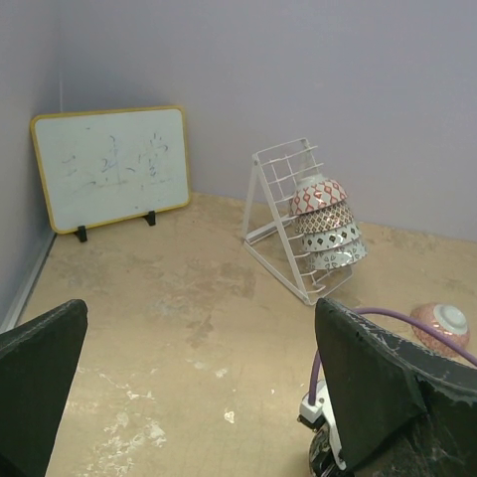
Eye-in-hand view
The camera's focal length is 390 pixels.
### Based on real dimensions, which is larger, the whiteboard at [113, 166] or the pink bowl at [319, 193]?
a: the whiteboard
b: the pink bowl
a

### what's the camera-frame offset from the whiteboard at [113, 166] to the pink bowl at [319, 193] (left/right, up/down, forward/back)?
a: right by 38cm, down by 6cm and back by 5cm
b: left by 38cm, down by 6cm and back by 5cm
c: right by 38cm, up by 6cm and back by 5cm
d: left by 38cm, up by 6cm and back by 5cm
a

